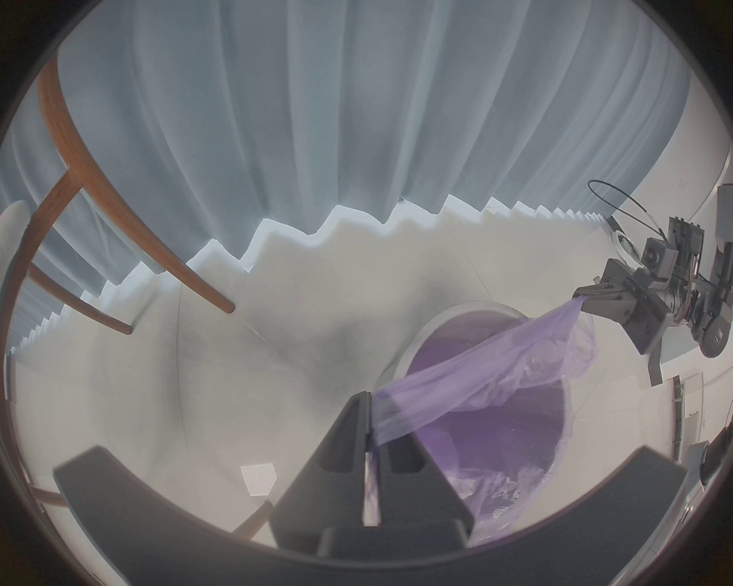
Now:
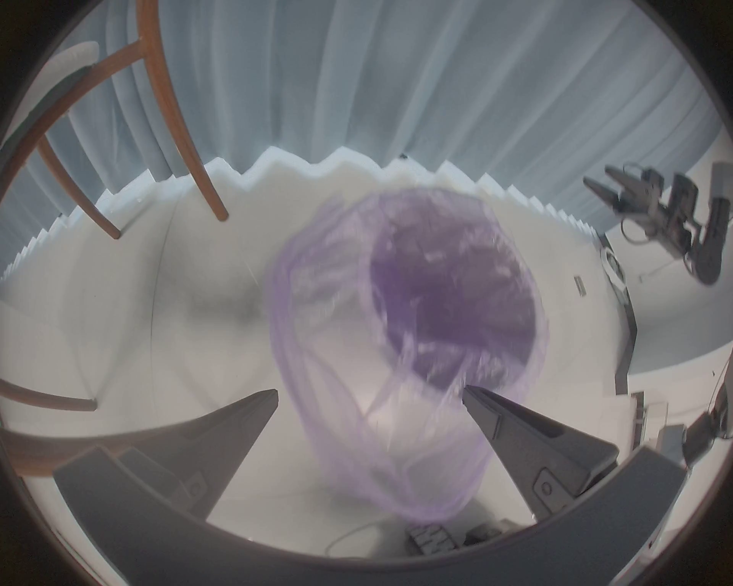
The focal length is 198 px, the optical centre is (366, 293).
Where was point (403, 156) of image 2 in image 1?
[401, 199]
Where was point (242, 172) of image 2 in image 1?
[238, 256]
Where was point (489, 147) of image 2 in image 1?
[489, 171]
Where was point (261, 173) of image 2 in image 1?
[259, 248]
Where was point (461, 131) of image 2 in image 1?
[460, 165]
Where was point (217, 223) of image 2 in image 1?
[225, 314]
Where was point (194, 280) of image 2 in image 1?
[214, 380]
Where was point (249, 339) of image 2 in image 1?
[279, 436]
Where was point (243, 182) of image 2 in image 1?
[243, 263]
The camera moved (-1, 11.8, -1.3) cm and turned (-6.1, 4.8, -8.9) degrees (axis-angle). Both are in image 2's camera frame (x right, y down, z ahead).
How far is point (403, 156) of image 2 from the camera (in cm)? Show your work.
Match in image 1: (401, 199)
Lens distortion: too large to triangulate
Estimated depth ≈ 56.7 cm
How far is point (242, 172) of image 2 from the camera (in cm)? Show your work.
Match in image 1: (238, 256)
Lens distortion: too large to triangulate
Estimated depth ≈ 39.4 cm
